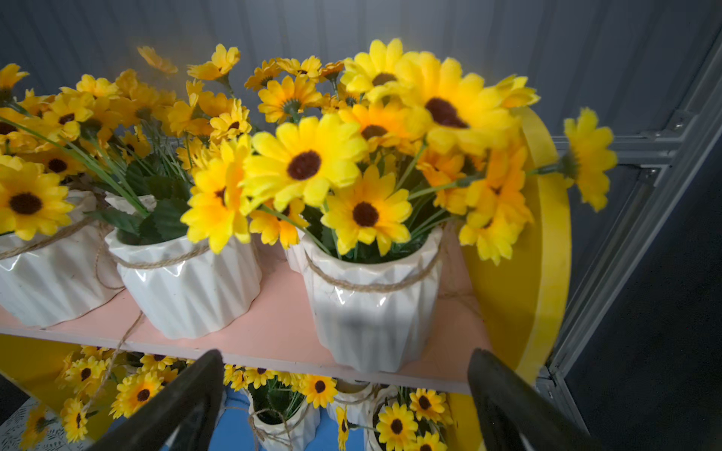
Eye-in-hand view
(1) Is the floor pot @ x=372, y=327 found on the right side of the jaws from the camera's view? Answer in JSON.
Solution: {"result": true}
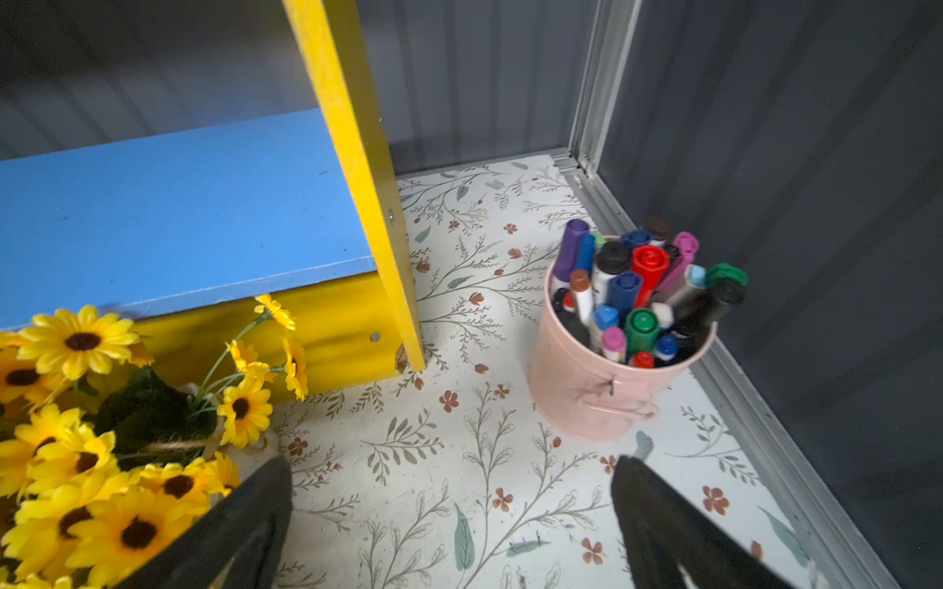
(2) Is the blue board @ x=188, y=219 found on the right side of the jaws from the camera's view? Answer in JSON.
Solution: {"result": false}
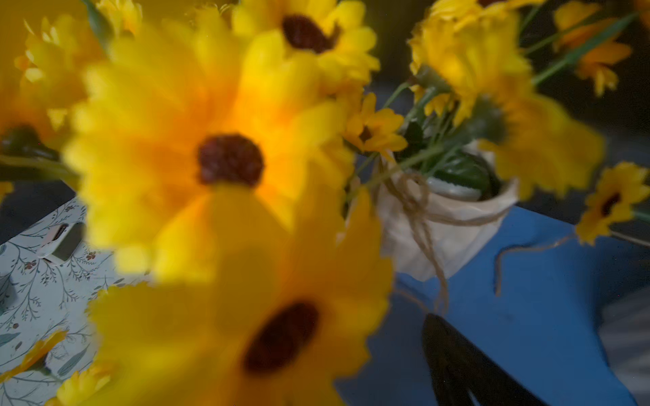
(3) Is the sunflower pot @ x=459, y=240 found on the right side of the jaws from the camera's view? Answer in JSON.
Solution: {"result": true}
